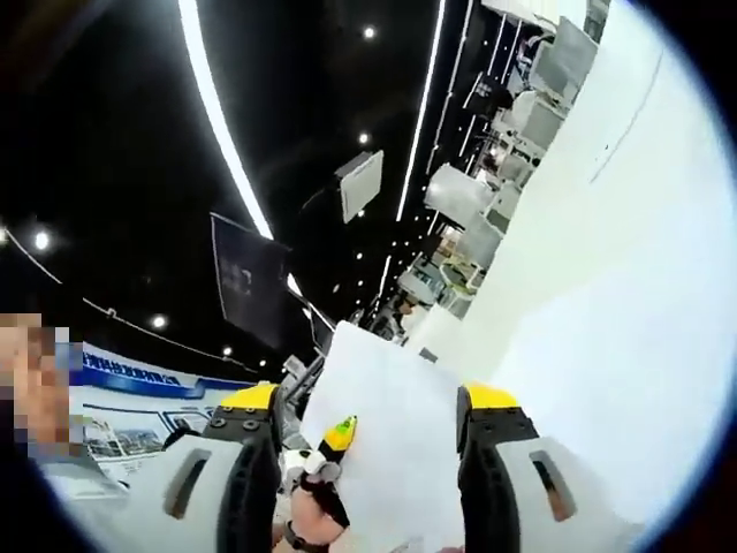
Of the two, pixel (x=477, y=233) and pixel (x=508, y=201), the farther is pixel (x=508, y=201).
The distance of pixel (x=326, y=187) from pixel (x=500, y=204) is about 2.56 m.
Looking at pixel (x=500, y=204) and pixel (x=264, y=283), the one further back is pixel (x=500, y=204).
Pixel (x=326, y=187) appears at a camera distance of 3.19 m.
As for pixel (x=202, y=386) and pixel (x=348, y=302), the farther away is pixel (x=348, y=302).
